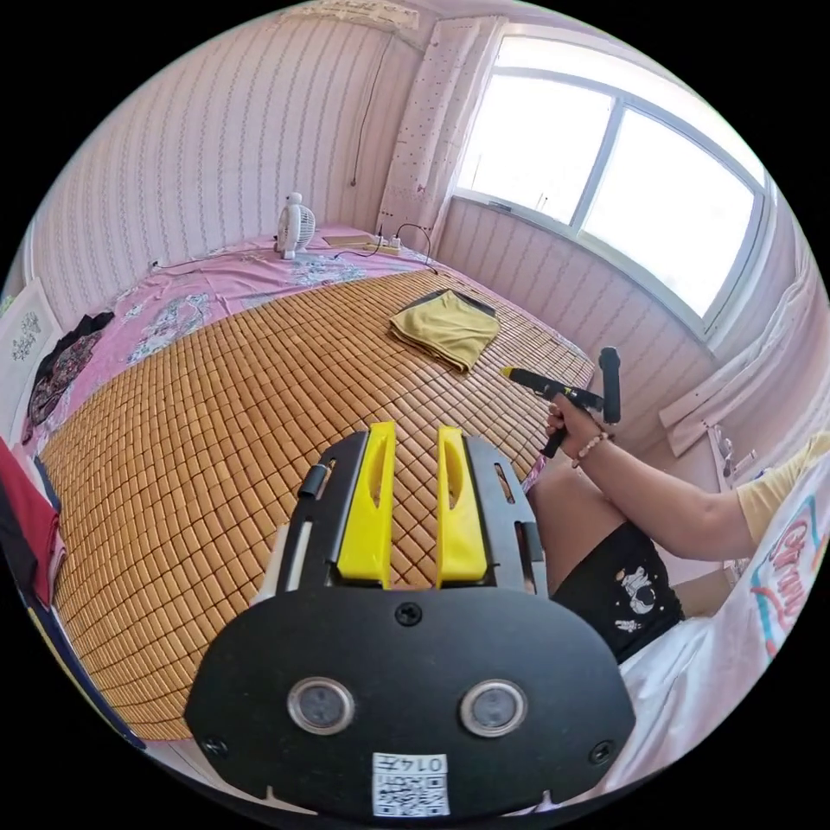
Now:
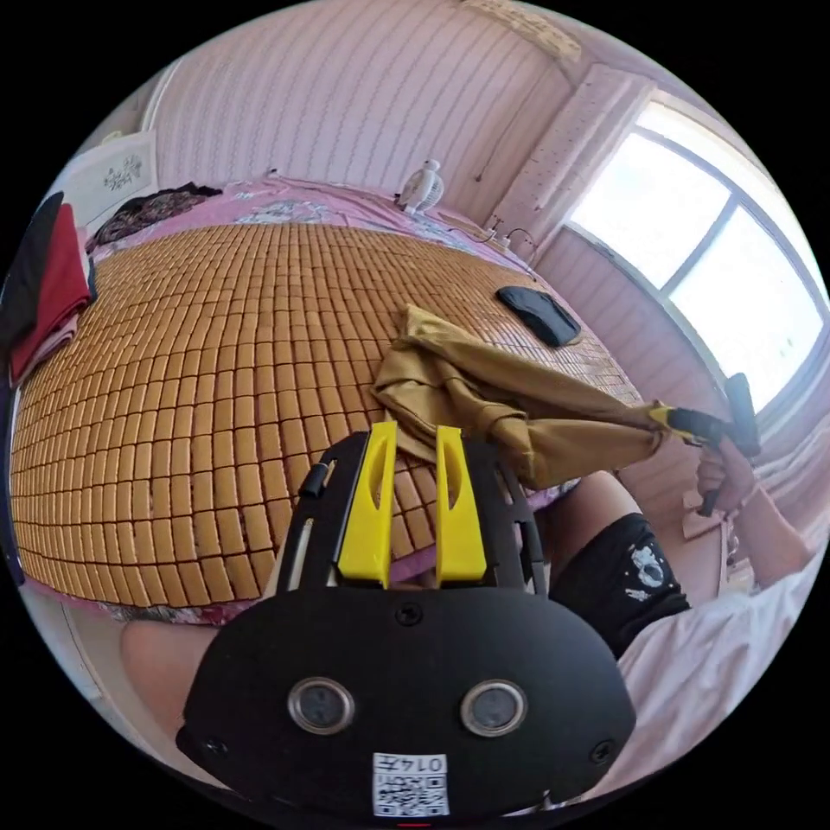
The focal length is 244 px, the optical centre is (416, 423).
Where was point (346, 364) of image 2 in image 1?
[262, 512]
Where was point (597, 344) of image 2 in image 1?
[518, 314]
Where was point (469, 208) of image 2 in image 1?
[354, 217]
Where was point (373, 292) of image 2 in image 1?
[264, 404]
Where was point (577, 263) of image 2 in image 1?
[478, 230]
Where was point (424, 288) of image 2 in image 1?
[312, 366]
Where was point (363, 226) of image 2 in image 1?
[244, 307]
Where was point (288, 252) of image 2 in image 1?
[181, 390]
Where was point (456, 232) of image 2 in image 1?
[344, 255]
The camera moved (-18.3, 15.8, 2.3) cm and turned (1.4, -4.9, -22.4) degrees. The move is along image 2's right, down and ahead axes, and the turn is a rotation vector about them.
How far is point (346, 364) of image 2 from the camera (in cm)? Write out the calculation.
Same point in image 1: (262, 512)
Lens distortion: too large to triangulate
Estimated depth: about 38.8 cm
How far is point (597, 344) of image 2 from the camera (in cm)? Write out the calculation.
Same point in image 1: (518, 314)
Lens distortion: too large to triangulate
Estimated depth: about 109.4 cm
